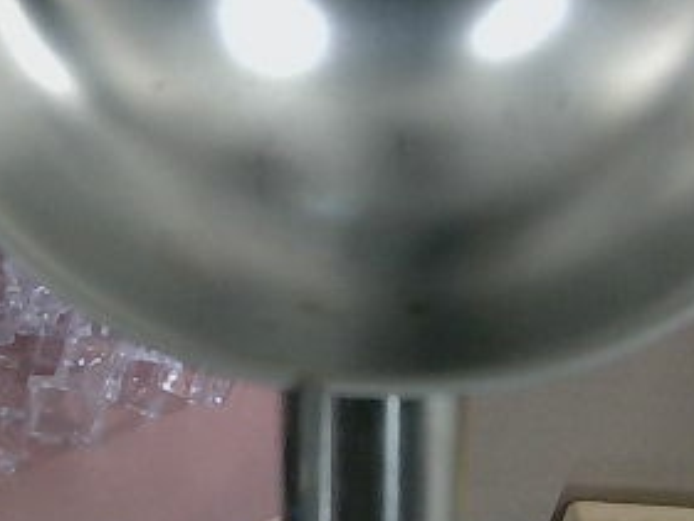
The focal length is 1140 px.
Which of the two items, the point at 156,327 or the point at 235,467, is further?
the point at 235,467

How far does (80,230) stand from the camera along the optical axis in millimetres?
124

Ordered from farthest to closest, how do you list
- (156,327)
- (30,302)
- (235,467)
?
(235,467)
(30,302)
(156,327)

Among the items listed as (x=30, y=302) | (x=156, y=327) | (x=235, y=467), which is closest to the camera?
(x=156, y=327)

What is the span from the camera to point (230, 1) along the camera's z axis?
131 millimetres

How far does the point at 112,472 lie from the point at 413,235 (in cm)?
28.0

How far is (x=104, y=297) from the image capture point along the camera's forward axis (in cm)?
12.2

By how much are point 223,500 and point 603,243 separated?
0.253 metres

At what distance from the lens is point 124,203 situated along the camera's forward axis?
0.413 feet

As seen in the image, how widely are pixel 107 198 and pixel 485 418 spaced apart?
0.357 m

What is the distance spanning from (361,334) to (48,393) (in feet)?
0.886

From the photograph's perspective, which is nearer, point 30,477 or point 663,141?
point 663,141

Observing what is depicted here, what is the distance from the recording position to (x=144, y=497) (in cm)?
37.5

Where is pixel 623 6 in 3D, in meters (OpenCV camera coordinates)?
(0.032, -0.030, 0.135)

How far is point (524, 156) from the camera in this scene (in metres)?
0.132

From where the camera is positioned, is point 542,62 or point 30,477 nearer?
point 542,62

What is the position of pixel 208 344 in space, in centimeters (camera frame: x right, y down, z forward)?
(-1.5, 0.9, 11.9)

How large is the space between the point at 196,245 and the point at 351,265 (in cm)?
1.7

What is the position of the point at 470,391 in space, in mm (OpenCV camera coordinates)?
(12, 13, 115)

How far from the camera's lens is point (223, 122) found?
5.08 inches

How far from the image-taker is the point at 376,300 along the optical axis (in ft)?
0.399

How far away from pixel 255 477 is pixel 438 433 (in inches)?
10.10

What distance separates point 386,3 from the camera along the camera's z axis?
0.431 feet
